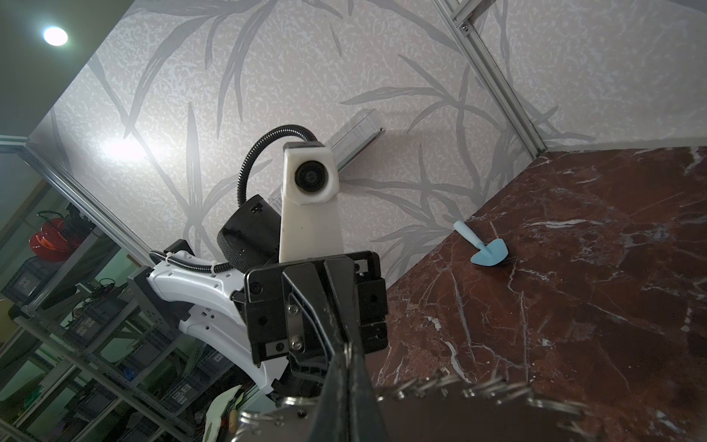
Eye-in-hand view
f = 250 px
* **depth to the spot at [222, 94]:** 658 millimeters
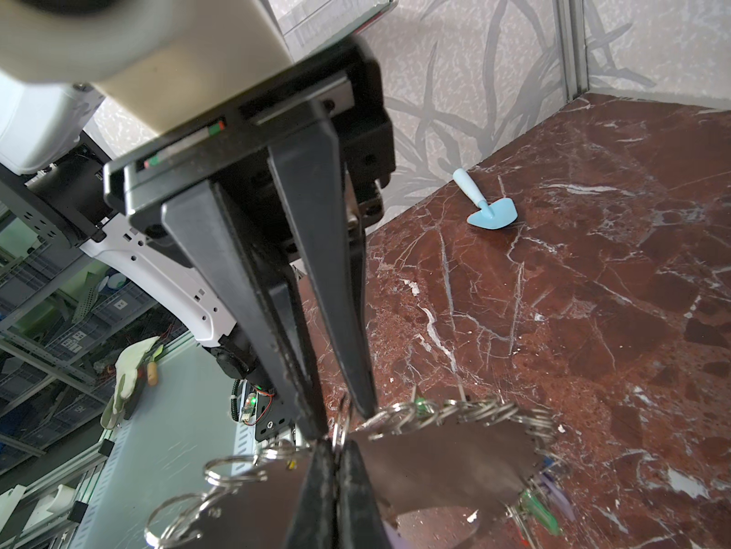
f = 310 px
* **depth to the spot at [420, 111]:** 677 millimeters
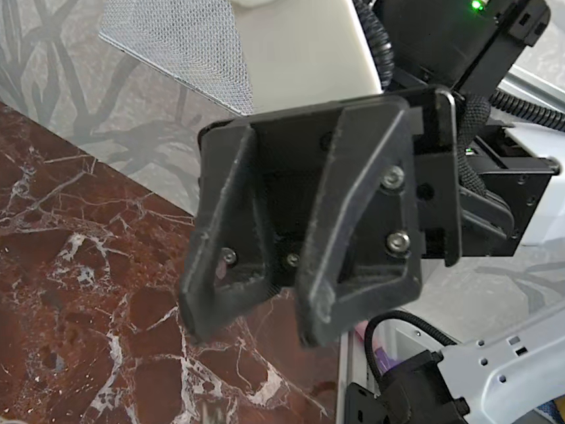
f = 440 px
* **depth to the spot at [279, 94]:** 184 millimeters
